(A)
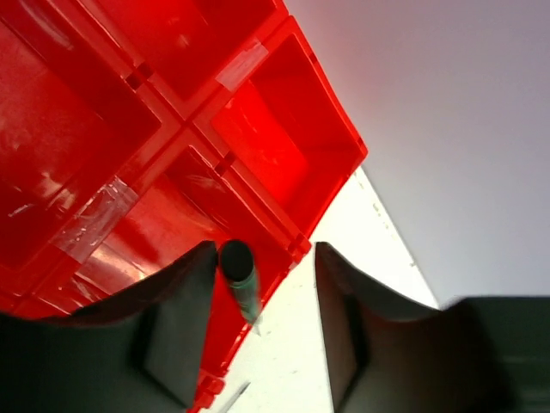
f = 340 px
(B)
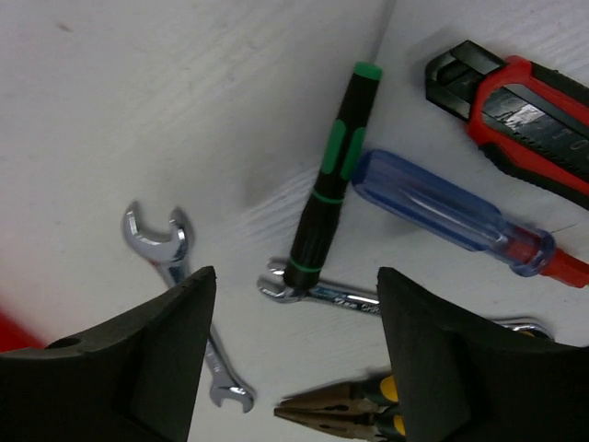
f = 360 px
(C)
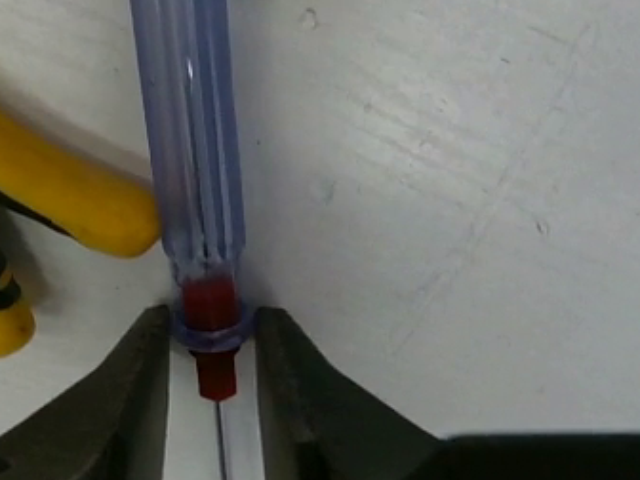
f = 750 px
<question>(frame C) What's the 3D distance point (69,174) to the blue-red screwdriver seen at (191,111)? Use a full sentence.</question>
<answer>The actual distance between point (69,174) and the blue-red screwdriver seen at (191,111) is close to 2.4 cm.</answer>
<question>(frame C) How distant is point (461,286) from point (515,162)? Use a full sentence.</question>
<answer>The distance of point (515,162) from point (461,286) is about 2.7 cm.</answer>
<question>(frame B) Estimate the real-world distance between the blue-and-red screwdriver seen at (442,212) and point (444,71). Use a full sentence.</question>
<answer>Measured in 3D, the distance from the blue-and-red screwdriver seen at (442,212) to point (444,71) is 5.3 cm.</answer>
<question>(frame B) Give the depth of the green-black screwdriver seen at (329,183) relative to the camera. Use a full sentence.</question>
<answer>The green-black screwdriver seen at (329,183) sits 14.4 cm from the camera.</answer>
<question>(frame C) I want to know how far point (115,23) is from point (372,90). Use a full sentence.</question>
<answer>Measured in 3D, the distance from point (115,23) to point (372,90) is 4.4 cm.</answer>
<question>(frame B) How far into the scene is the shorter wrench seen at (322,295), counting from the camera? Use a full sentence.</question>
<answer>Looking through the camera, the shorter wrench seen at (322,295) is about 18.8 cm away.</answer>
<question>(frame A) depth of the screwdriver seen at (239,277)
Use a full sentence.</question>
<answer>From the lens, the screwdriver seen at (239,277) is about 12.4 cm away.</answer>
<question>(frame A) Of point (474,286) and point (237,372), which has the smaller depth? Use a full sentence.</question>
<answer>Checking point (474,286) against point (237,372), the one with less depth is point (237,372).</answer>
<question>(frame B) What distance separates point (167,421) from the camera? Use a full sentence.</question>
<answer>Along the camera's viewing axis, point (167,421) is 9.8 cm out.</answer>
